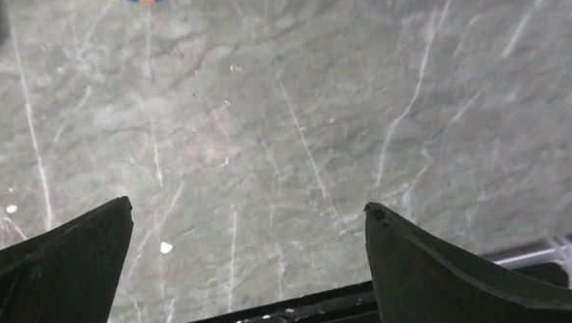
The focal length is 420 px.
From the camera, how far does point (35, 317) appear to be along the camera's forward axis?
0.086 meters

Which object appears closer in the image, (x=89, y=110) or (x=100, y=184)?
(x=89, y=110)

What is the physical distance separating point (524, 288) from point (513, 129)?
0.214 meters

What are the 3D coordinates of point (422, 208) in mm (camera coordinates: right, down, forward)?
(90, 31, 286)

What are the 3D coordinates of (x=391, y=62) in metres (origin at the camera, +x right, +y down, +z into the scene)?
(0.059, -0.056, 0.240)

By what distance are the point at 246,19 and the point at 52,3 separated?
10.4 cm

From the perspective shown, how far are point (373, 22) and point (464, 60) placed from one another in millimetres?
58

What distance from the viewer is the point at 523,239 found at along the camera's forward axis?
0.301 metres

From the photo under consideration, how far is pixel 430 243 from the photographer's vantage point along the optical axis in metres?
0.103

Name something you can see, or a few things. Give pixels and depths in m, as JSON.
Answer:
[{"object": "bare worktop", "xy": [444, 71], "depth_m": 0.244}]

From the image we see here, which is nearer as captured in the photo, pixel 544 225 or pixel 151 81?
pixel 151 81

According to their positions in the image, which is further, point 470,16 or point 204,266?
point 204,266

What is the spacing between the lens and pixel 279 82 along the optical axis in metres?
0.242

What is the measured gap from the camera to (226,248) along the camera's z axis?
0.295 metres

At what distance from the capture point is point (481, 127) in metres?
0.261

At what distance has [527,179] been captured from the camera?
27.9 cm

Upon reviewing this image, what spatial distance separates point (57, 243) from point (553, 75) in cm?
26.5

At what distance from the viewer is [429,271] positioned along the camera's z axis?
9.2 centimetres
